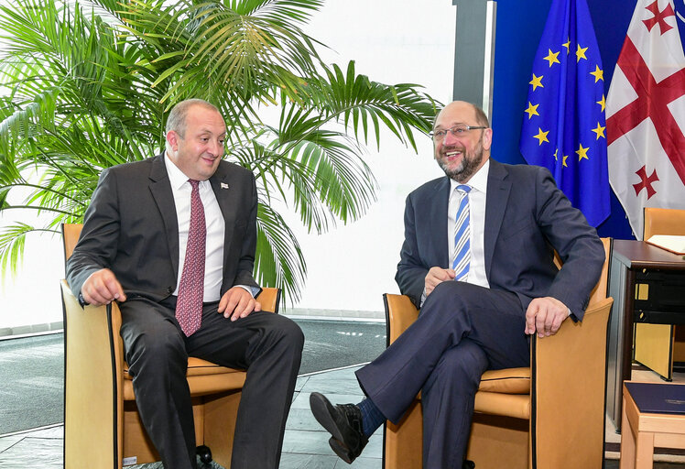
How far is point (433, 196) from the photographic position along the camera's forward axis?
2420mm

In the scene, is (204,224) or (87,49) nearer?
(204,224)

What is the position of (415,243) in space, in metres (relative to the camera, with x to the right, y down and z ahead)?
(0.26, 0.03, 2.46)

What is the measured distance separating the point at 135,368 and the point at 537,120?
9.17ft

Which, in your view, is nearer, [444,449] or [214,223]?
[444,449]

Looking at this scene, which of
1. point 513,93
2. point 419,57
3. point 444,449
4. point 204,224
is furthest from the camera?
point 419,57

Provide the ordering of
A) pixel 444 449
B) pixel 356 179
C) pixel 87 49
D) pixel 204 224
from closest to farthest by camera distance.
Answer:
pixel 444 449 → pixel 204 224 → pixel 87 49 → pixel 356 179

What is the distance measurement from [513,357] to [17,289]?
367cm

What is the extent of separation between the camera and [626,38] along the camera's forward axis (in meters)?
3.93

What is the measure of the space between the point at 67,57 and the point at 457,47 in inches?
91.6

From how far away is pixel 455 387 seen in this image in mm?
1909

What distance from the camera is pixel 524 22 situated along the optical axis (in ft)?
13.3

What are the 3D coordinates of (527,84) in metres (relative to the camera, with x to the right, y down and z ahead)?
(1.13, -0.91, 4.13)

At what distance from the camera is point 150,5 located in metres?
2.66

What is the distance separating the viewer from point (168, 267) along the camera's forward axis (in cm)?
222

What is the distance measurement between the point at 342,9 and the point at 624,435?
13.2 ft

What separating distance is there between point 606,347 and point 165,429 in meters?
1.32

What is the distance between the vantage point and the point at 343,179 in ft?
11.0

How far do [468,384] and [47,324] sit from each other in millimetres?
3709

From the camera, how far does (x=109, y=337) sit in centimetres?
189

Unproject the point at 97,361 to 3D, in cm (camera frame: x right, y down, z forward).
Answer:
(-70, 36, 195)

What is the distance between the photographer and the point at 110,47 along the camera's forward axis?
2.85 meters

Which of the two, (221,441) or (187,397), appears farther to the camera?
(221,441)
